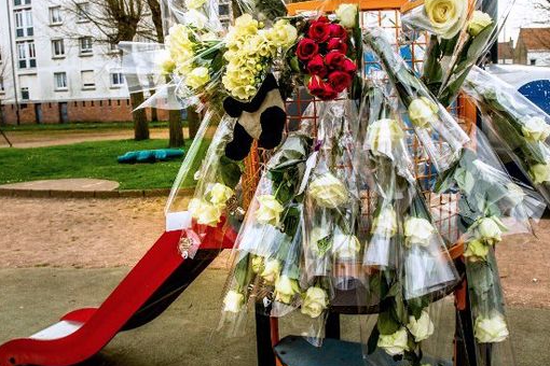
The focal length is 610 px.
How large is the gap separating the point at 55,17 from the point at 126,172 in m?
35.0

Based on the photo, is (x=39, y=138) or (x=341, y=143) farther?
(x=39, y=138)

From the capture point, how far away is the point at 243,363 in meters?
3.64

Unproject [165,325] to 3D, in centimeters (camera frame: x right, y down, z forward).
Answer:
(-76, 99, 428)

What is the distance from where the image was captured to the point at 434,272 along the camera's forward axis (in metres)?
1.97

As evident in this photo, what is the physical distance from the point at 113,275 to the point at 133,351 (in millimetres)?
1758

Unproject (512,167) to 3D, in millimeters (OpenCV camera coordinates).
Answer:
(1144, -75, 2966)

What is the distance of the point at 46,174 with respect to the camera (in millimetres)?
12124

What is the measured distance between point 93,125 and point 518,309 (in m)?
32.8

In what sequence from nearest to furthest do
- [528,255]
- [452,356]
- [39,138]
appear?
[452,356], [528,255], [39,138]

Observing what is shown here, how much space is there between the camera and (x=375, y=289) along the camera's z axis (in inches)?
81.6

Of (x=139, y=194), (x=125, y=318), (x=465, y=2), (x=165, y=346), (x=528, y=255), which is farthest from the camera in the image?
(x=139, y=194)

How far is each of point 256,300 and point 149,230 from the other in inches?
196

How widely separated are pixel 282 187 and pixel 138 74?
0.79 m

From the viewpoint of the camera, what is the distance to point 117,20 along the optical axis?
17328 millimetres

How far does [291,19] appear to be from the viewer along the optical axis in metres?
2.15

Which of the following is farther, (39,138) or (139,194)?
(39,138)

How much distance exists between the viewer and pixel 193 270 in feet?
10.8

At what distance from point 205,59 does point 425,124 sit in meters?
0.81

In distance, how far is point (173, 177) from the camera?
1060 cm

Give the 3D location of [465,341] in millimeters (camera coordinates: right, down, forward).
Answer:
(747, 624, 2431)

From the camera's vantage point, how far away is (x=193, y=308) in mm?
4596

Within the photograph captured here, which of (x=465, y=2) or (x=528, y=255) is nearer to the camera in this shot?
(x=465, y=2)
